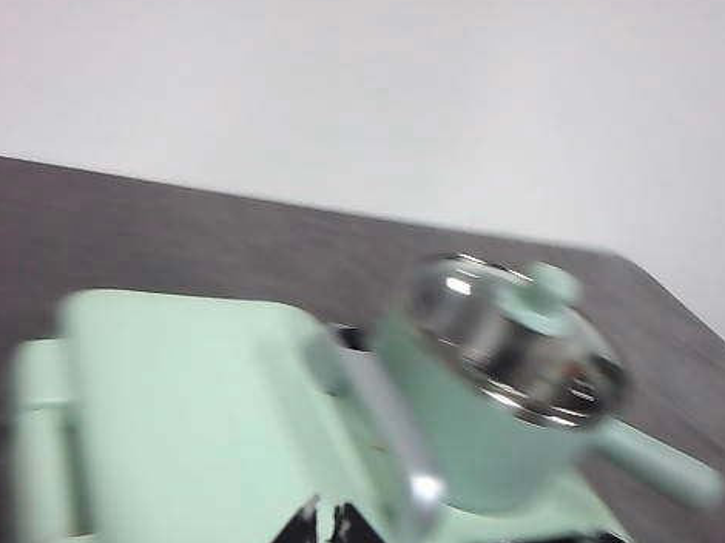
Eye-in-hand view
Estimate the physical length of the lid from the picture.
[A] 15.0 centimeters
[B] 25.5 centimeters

A

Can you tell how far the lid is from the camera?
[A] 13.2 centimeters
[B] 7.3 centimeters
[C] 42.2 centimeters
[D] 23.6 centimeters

C

